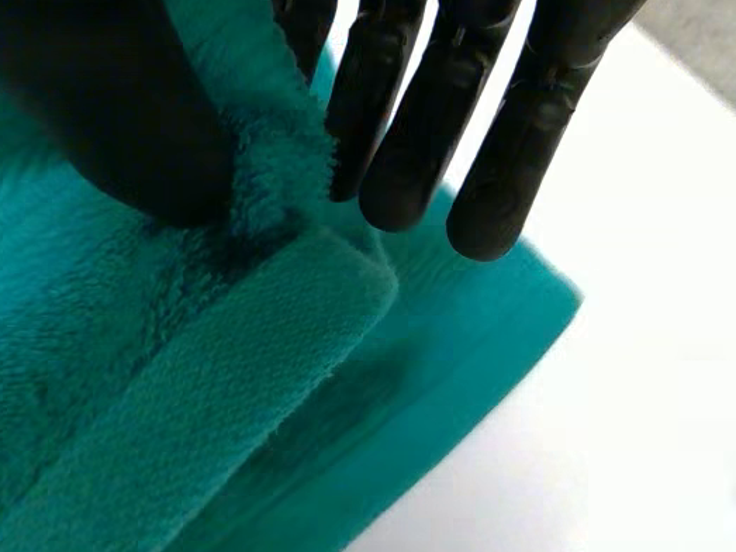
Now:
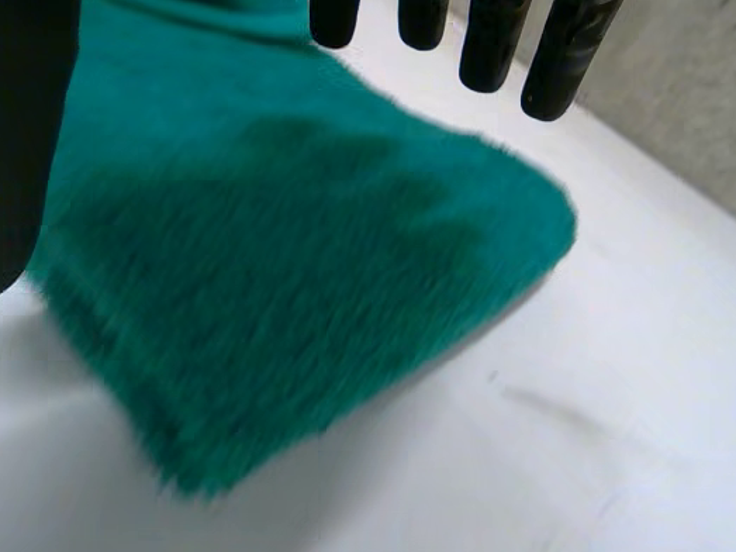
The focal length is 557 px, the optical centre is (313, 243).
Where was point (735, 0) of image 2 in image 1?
out of view
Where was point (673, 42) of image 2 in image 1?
out of view
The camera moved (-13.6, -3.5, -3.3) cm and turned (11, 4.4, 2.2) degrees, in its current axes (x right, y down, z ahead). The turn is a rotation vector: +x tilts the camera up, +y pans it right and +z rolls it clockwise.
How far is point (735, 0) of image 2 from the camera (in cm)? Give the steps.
In image 1: out of view, so can't triangulate
Depth by eye ≈ 52.7 cm
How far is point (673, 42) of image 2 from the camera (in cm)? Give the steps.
In image 1: out of view, so can't triangulate
Depth by eye ≈ 56.5 cm
